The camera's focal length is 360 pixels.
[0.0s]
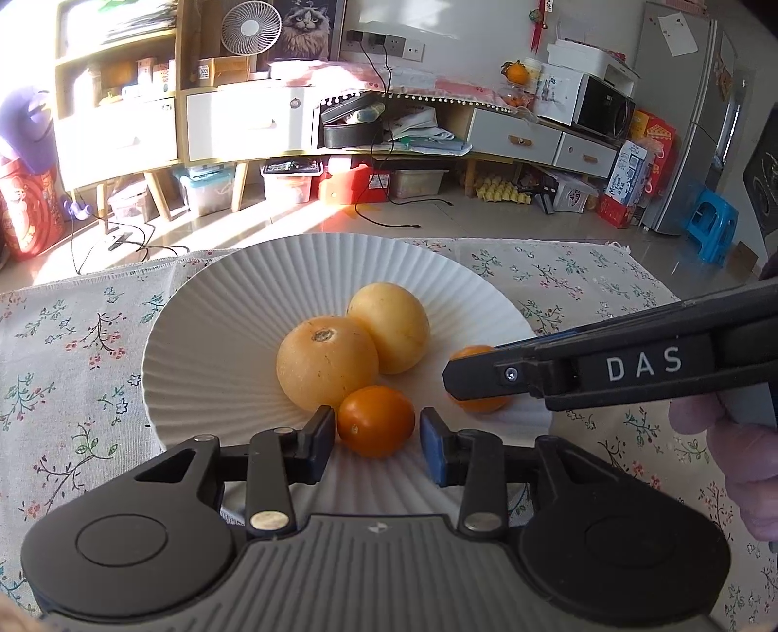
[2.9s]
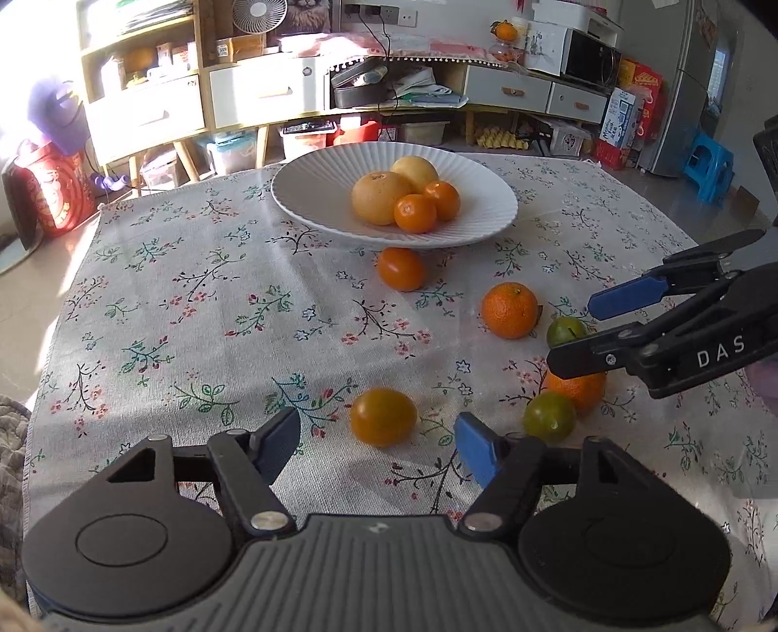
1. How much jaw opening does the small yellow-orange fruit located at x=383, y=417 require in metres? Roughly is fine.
Approx. 0.03 m.
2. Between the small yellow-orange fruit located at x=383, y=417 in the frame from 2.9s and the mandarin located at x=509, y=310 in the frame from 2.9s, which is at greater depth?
The mandarin.
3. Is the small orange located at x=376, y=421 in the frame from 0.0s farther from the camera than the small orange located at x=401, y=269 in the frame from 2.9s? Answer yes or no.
No.
